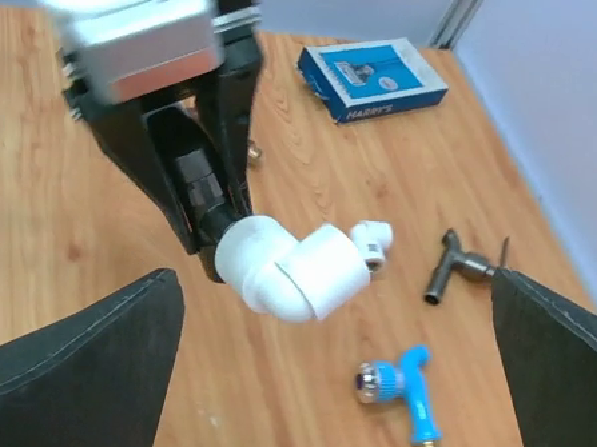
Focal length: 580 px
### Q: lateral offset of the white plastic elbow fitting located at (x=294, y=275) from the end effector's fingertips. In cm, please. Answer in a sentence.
The horizontal offset in the image from the tool tip to the white plastic elbow fitting located at (x=294, y=275) is 1.3 cm left.

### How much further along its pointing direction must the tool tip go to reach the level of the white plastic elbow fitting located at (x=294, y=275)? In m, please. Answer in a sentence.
The along-axis distance from the fingertips to the white plastic elbow fitting located at (x=294, y=275) works out to 0.048 m.

